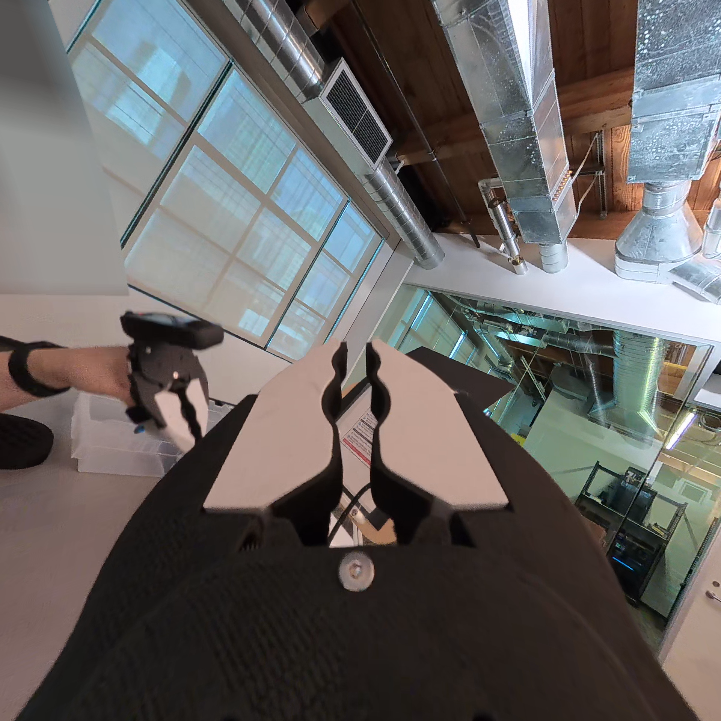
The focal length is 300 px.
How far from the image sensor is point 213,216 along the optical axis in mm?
2780

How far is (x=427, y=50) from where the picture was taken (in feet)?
7.481

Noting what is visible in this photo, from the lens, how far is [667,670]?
2.444m

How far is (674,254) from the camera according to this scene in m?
2.038

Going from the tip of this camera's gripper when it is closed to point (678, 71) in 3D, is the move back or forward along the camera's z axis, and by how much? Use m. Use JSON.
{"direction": "forward", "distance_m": 1.122}

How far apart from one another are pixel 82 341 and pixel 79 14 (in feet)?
7.035

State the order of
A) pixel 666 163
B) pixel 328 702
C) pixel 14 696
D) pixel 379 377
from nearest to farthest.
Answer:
1. pixel 328 702
2. pixel 379 377
3. pixel 14 696
4. pixel 666 163

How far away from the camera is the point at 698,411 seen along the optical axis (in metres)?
3.299

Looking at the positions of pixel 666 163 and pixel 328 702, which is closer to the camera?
pixel 328 702

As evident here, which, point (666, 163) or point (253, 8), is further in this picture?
point (253, 8)

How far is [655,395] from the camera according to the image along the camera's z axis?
4.486 metres

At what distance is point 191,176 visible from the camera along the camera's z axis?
2.575 meters

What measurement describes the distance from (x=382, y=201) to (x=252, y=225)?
131.6 cm

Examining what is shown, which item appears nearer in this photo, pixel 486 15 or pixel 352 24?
pixel 486 15

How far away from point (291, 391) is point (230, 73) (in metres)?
3.556

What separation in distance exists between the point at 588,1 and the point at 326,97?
1573 millimetres

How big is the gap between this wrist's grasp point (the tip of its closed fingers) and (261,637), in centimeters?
11.3

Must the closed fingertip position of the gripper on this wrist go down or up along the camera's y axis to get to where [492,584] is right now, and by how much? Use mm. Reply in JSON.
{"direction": "down", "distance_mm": 43}

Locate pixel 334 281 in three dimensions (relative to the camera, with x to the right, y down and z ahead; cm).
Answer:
(-32.7, -100.0, 384.5)

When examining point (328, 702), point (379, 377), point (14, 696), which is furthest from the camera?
point (14, 696)

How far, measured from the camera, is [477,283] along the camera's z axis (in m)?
3.303

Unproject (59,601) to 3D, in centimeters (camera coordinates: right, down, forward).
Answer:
(-31.6, 25.2, 31.7)

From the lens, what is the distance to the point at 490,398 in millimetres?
628

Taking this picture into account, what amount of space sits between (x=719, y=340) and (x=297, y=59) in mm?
3415

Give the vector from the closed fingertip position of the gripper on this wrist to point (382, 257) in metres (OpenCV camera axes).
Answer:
(0.291, -1.377, 3.917)

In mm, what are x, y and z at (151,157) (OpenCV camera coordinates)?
(-1648, -1598, 2381)

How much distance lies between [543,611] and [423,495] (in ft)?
0.085
